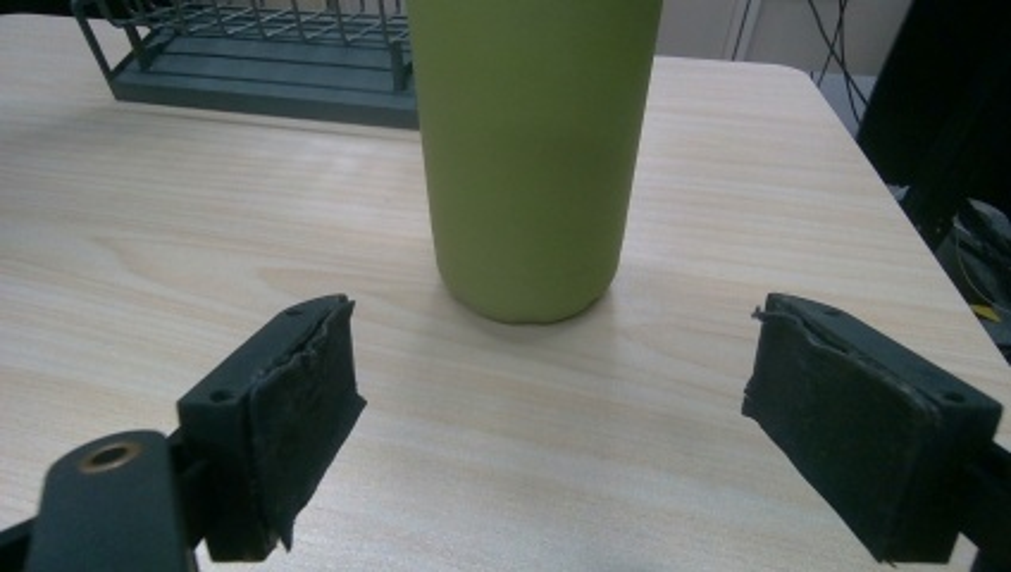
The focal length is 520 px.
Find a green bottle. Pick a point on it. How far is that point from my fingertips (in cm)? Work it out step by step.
Where the fingertips would meet: pixel (545, 315), depth ≈ 11.2 cm
Green bottle: pixel (532, 65), depth ≈ 13.1 cm
Ahead = object depth - fingertip depth = 13.1 - 11.2 = 1.9 cm
Right of the fingertips ≈ -0.2 cm
Down from the fingertips ≈ -6.2 cm
Distance = sqrt(ahead^2 + right^2 + down^2) = sqrt(1.9^2 + (-0.2)^2 + (-6.2)^2) = 6.5 cm
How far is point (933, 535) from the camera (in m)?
0.067
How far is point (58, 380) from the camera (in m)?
0.168
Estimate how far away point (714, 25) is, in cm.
140.0
